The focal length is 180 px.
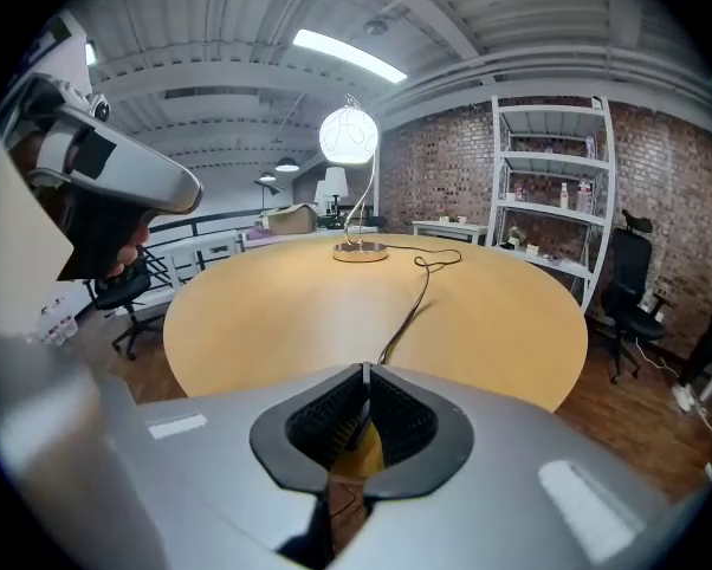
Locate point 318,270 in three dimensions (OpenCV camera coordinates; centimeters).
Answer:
(-8.4, -3.3, 39.6)

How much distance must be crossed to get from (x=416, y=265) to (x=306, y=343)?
32.0 centimetres

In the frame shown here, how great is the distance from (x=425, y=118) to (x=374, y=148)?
9.344 ft

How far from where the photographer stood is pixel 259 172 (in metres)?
4.85

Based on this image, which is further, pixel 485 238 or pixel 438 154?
pixel 438 154

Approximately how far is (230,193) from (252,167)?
3.598ft

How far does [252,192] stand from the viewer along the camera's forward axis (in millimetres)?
4957

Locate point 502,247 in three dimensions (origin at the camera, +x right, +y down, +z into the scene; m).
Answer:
(1.327, -0.333, 1.318)

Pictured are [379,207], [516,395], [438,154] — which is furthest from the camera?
[379,207]

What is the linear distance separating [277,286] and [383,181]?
3300mm

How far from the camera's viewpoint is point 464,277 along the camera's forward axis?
33.0 cm

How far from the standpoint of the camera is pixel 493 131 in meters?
1.33

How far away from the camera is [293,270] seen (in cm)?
40.1

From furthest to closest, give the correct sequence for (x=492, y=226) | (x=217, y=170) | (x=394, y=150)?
1. (x=217, y=170)
2. (x=394, y=150)
3. (x=492, y=226)

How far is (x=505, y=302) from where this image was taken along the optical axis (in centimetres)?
23.0

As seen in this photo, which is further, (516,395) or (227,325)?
(227,325)

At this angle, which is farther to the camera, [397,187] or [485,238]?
[397,187]

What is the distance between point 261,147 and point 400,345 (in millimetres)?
6497

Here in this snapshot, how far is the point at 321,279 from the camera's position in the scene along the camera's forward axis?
0.34 m

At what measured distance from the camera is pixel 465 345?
0.522 ft

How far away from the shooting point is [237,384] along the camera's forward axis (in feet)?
0.40

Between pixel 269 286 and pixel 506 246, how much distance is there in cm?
183.9

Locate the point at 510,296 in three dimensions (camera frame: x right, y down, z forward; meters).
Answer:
(0.263, 0.021, 0.246)
